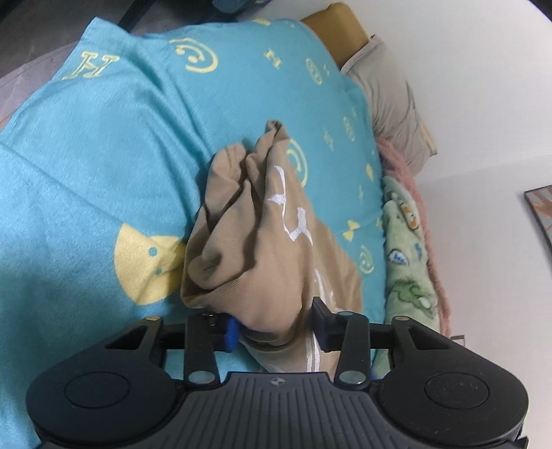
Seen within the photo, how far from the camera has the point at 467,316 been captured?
76.7cm

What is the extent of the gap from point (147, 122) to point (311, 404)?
202 millimetres

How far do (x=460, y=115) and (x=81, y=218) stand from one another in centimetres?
151.5

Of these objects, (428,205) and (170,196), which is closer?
(170,196)

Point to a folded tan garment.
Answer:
[262, 241]

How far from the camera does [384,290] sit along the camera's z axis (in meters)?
0.67

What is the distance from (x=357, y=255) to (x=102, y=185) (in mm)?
515

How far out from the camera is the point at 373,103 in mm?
883

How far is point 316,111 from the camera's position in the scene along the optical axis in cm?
48.5

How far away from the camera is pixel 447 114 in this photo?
1.00 meters

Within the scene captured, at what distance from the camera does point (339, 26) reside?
752 mm

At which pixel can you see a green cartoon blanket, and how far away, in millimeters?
(406, 249), 755 millimeters

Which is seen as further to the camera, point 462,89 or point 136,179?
point 462,89

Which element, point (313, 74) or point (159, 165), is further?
point (313, 74)

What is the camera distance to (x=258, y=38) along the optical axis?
36.5cm

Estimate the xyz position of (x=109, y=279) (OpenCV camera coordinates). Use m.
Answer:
(-0.095, 0.022, 0.121)

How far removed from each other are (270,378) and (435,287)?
89.0 cm

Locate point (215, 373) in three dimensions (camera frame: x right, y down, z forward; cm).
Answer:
(-1.7, 3.7, 6.3)

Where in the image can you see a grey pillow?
[393, 103]

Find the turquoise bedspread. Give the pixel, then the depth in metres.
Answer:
[86, 173], 0.123 metres

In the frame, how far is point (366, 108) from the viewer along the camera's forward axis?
84.6 centimetres
